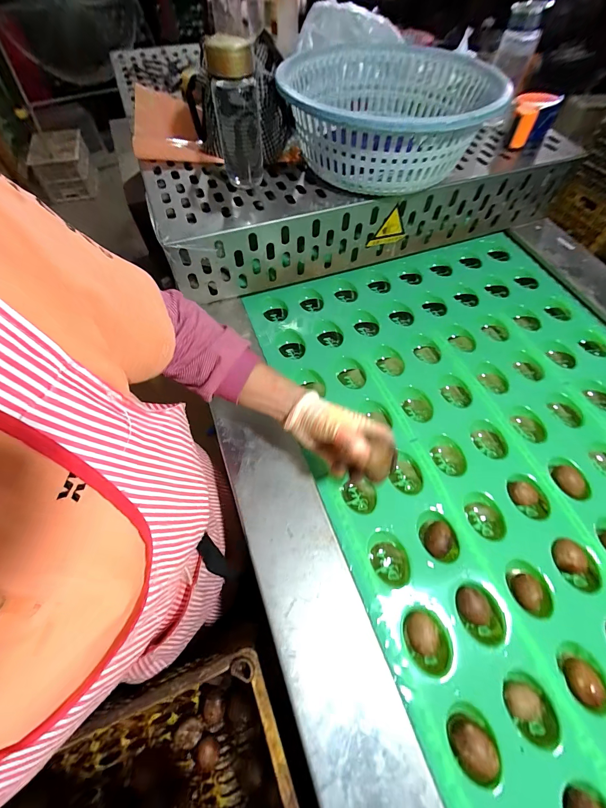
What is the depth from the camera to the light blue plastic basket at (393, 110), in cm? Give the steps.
Edge pixels: (278, 93), (512, 93)
Actual size parallel to the image plane: about 43.3 cm
Apparent size = 512 - 278 = 234 px
Focal length: about 320 px
Distance = focal length * actual size / apparent size = 320 * 43.3 / 234 = 59.2 cm
